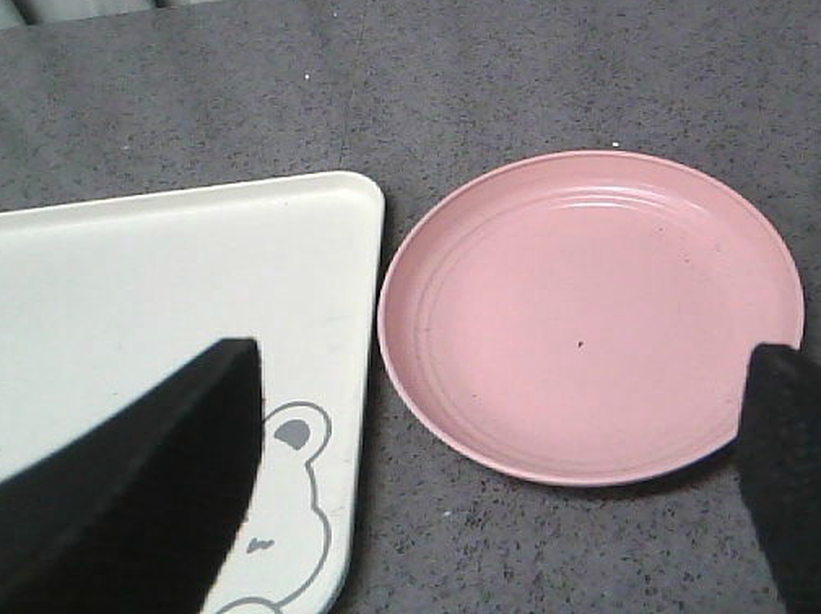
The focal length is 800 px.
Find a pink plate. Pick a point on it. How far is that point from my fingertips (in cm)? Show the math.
Where the fingertips would meet: pixel (509, 401), depth ≈ 12.0 cm
Pink plate: pixel (576, 309), depth ≈ 40.6 cm
Forward = object depth - fingertip depth = 40.6 - 12.0 = 28.6 cm
Right of the fingertips ≈ 3.4 cm
Down from the fingertips ≈ 2.5 cm
Total distance = √(forward² + right² + down²) = √(28.6² + 3.4² + 2.5²) = 28.9 cm
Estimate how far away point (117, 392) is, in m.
0.406
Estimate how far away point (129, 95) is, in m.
0.622
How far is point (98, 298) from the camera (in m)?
0.455
